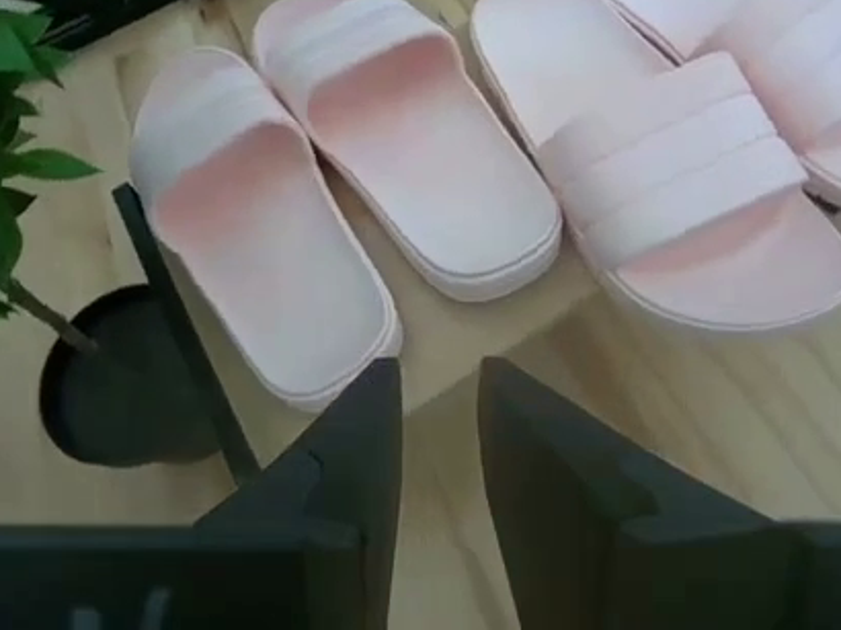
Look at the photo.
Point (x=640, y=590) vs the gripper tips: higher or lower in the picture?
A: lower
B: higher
A
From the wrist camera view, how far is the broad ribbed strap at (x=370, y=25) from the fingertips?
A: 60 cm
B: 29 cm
B
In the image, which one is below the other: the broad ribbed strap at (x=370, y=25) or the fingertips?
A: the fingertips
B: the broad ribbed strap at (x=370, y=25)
A
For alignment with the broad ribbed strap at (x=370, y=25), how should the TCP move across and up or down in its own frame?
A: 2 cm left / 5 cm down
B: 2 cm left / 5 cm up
B
